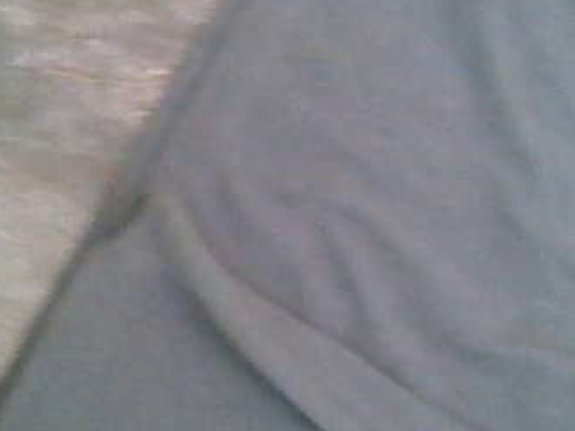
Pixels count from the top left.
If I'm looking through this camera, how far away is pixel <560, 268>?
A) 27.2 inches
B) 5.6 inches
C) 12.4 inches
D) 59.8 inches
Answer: C
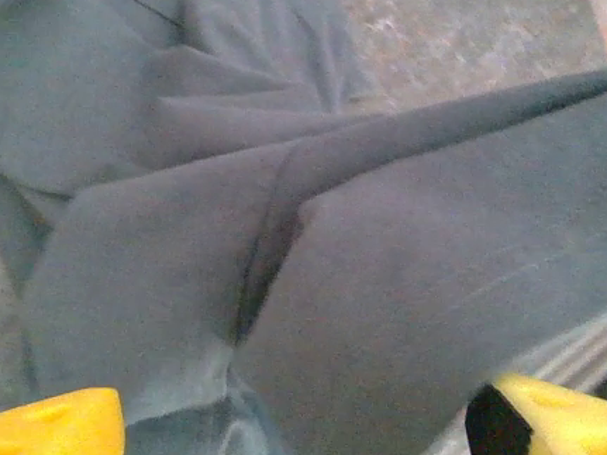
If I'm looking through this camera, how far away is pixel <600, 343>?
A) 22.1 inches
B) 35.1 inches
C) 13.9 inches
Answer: A
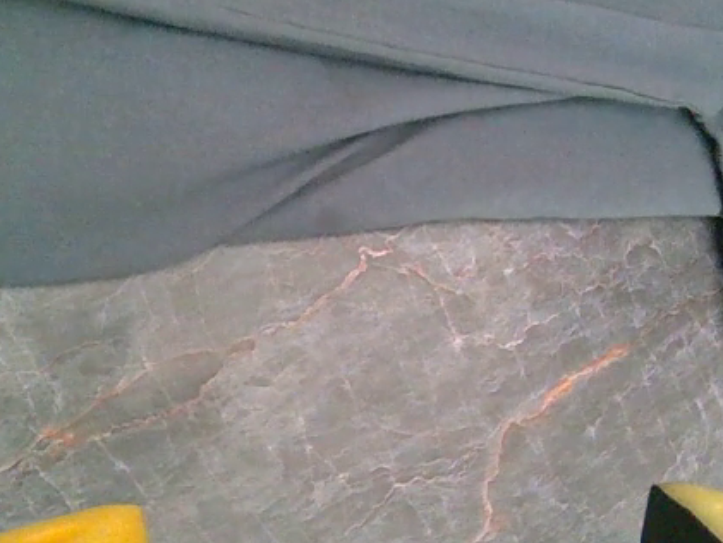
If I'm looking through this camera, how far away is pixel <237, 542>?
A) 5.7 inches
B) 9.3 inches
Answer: B
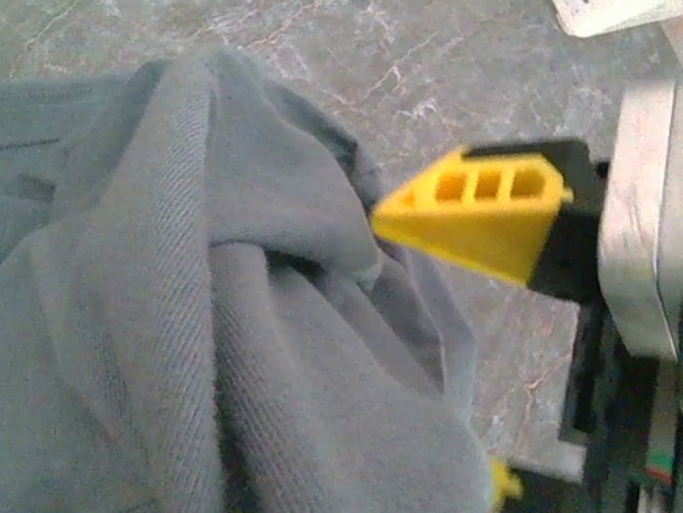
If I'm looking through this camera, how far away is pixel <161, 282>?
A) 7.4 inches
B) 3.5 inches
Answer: B
